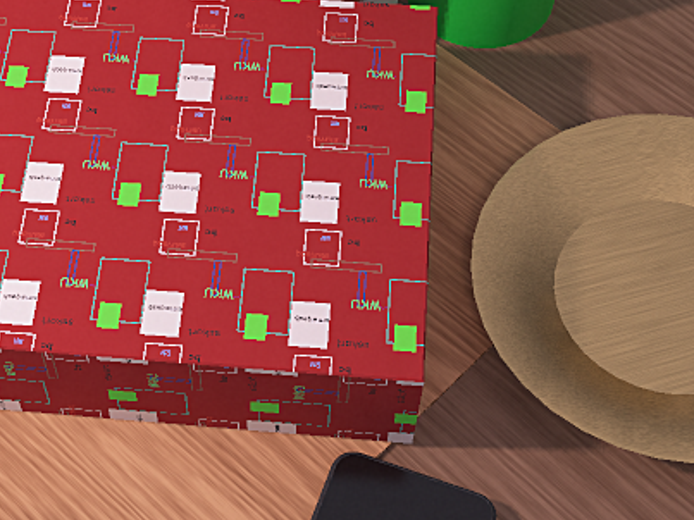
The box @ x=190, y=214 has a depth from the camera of 57.9 cm.
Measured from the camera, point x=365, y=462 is 57.8 cm away.
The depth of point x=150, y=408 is 58.0 cm.
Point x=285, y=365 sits 54.5 cm from the camera.
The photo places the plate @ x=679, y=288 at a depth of 63.3 cm.
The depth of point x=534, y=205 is 64.2 cm.
